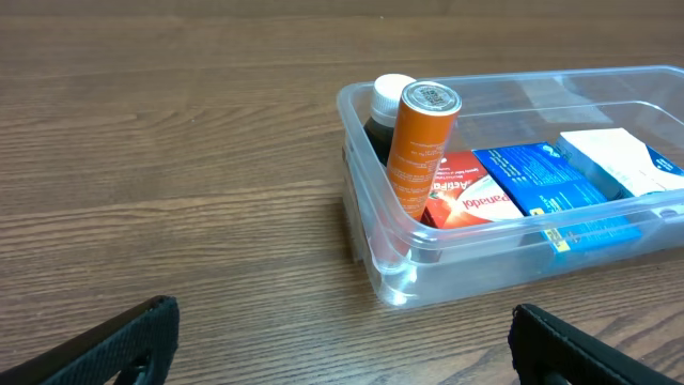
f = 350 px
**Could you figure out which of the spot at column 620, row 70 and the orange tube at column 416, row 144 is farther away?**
Probably the spot at column 620, row 70.

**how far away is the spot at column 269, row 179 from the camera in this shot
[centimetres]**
I'd say 30.7 centimetres.

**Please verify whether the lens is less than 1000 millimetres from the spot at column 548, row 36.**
Yes

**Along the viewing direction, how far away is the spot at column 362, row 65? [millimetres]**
It's 463 millimetres away.

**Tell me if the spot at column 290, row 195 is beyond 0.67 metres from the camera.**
No

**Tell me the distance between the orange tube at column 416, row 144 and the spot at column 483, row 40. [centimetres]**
My estimate is 49.1 centimetres.

